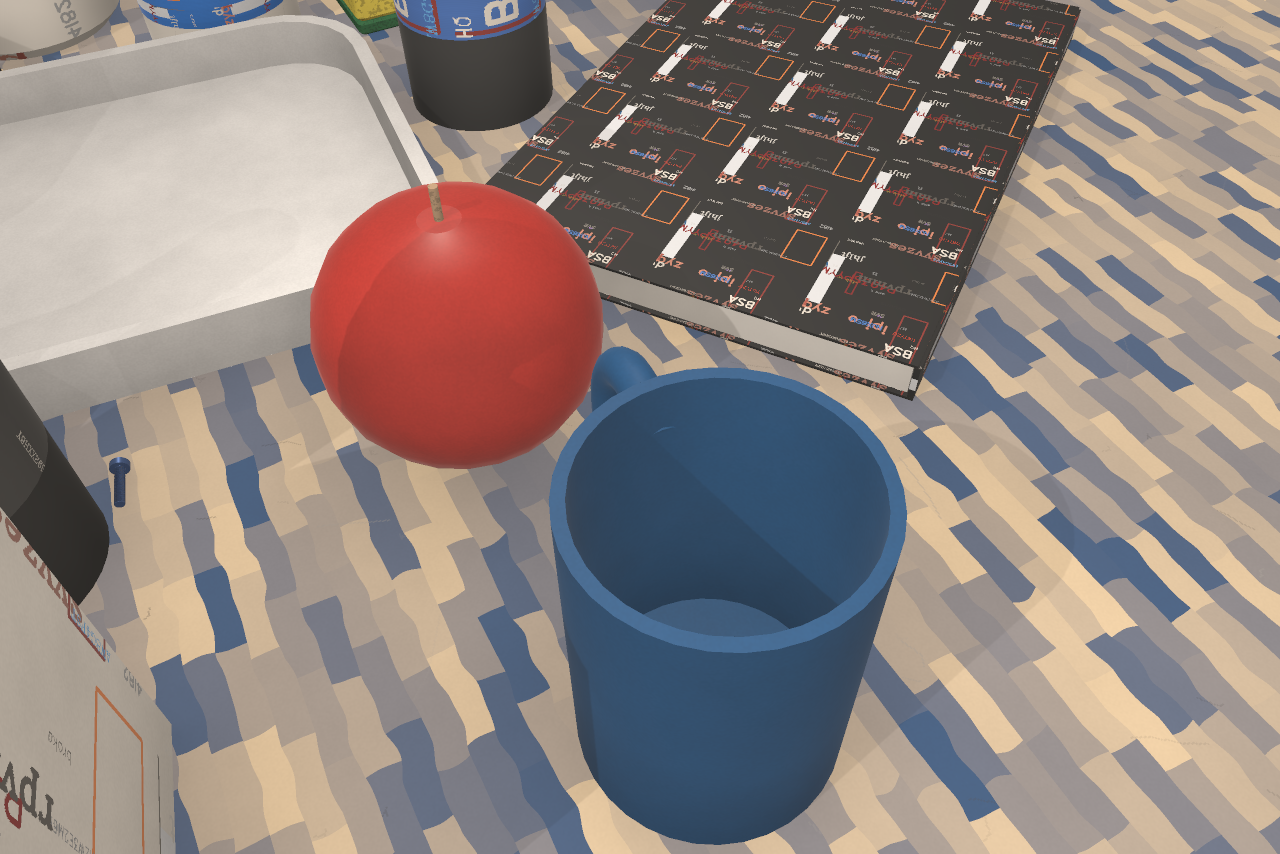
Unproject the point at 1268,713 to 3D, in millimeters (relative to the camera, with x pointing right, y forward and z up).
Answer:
(155, 257, -71)

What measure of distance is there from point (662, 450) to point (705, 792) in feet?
0.236

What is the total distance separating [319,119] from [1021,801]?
0.362m

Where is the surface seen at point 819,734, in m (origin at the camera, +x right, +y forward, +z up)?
(0.036, 0.209, -0.062)

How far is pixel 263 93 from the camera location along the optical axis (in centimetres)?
44.5

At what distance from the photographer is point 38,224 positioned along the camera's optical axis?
38.7 centimetres

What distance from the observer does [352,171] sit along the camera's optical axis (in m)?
0.407

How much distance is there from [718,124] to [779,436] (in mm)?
218

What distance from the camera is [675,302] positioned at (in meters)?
0.348

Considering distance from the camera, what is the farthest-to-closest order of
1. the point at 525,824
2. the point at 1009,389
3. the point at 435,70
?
1. the point at 435,70
2. the point at 1009,389
3. the point at 525,824

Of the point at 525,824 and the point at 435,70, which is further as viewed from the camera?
the point at 435,70

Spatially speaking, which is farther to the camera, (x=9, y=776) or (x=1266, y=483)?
(x=1266, y=483)

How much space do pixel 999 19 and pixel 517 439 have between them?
1.036ft

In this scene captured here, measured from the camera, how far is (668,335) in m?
0.348

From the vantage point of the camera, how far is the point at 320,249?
376mm

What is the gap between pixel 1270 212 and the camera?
388 millimetres

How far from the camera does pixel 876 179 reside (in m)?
0.379

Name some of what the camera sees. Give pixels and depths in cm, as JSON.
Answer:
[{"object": "mug", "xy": [718, 554], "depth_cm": 26.0}, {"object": "book", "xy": [799, 168], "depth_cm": 38.5}]
